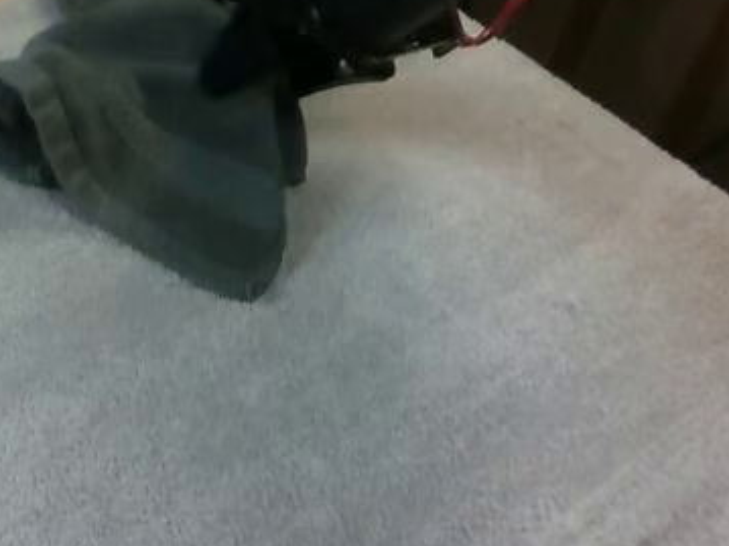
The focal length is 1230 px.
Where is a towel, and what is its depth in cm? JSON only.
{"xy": [139, 151], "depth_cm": 55.7}
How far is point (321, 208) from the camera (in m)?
0.610
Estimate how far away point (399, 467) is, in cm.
50.9
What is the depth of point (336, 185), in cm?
62.4
